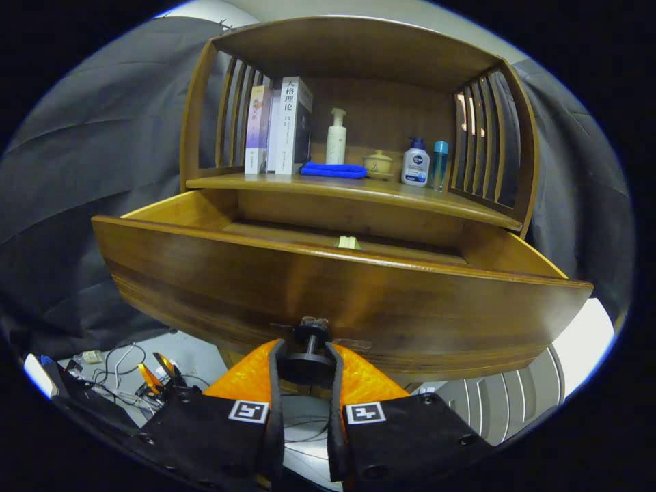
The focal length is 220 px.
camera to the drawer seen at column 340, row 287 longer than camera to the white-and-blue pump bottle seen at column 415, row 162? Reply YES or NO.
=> NO
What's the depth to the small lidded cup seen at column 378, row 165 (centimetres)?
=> Roughly 47.7 cm.
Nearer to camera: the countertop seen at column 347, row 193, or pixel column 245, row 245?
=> Pixel column 245, row 245 is in front.
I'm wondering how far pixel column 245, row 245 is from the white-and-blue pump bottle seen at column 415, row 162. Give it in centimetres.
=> About 47.3 cm.
